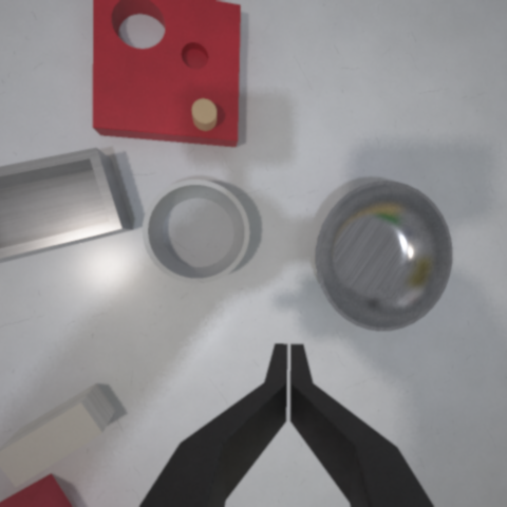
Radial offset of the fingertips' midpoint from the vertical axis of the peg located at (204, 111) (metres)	0.13 metres
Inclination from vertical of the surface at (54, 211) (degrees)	90 degrees
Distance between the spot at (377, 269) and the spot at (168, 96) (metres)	0.22 metres
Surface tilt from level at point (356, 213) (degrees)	36 degrees
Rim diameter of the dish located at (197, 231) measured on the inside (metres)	0.07 metres
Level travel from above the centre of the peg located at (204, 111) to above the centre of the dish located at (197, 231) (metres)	0.08 metres
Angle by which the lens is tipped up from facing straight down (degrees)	8 degrees
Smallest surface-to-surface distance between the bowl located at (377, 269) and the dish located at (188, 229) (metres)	0.05 metres
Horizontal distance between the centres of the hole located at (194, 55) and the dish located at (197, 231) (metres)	0.13 metres
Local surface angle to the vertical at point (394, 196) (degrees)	32 degrees
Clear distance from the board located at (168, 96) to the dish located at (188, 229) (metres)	0.03 metres
